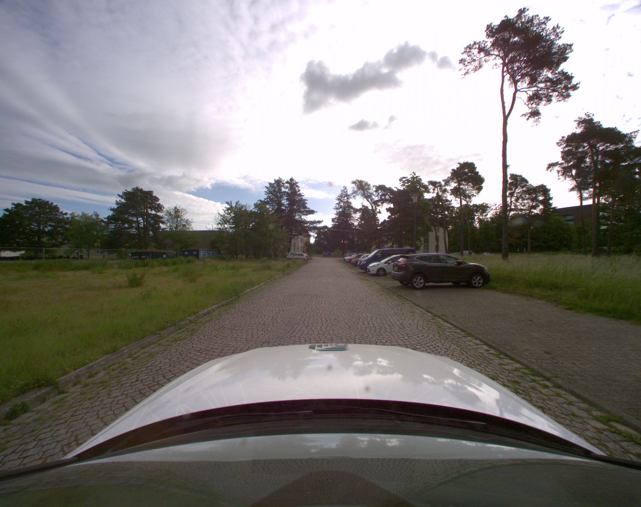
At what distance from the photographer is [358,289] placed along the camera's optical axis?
10.0 metres

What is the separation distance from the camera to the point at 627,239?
232ft

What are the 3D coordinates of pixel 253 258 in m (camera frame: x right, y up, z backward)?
(-11.07, -0.82, -40.38)

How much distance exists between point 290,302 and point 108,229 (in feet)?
279

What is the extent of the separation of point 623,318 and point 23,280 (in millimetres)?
24067

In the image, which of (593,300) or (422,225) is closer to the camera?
(593,300)

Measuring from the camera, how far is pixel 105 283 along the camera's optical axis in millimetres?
12043

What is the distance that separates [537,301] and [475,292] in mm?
2018

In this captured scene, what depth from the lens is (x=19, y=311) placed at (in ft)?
21.8

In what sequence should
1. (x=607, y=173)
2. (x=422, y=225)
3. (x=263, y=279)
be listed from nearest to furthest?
(x=263, y=279) → (x=607, y=173) → (x=422, y=225)

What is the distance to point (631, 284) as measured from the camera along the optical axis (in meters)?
6.29

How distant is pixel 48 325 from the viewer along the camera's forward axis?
4.93 meters

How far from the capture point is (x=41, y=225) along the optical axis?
65.9m

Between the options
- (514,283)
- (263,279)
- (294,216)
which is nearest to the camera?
(514,283)

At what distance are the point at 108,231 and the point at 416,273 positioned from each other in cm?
7725

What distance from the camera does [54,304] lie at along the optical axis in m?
6.83

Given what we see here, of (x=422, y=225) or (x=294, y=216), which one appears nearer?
(x=422, y=225)

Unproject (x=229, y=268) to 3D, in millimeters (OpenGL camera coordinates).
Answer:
(-7717, -1294, -20673)

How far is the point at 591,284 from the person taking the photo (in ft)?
23.6

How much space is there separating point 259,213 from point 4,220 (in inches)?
2776

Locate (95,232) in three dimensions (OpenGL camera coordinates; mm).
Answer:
(-59812, 5415, -65362)

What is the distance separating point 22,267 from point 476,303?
30344 mm

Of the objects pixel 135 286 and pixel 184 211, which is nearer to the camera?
pixel 135 286
